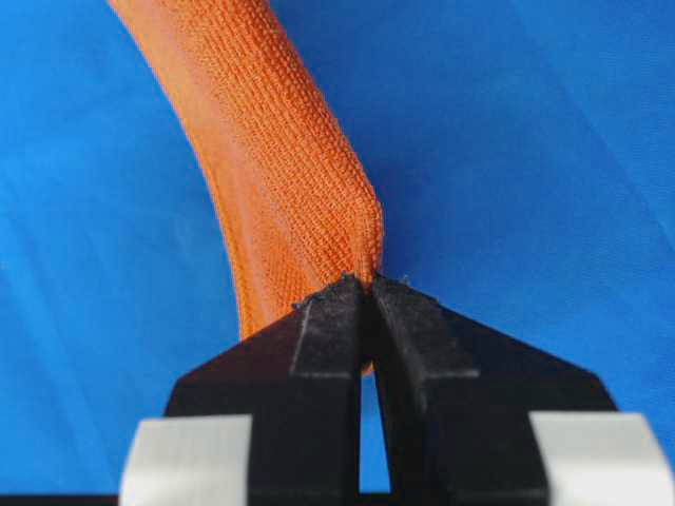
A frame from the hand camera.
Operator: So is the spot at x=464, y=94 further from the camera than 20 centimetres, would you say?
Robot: yes
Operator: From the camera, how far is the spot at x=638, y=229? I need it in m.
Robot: 0.28
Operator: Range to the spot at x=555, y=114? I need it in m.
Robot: 0.29
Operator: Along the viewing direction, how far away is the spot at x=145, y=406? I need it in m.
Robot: 0.28
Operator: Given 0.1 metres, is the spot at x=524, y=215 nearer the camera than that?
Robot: no
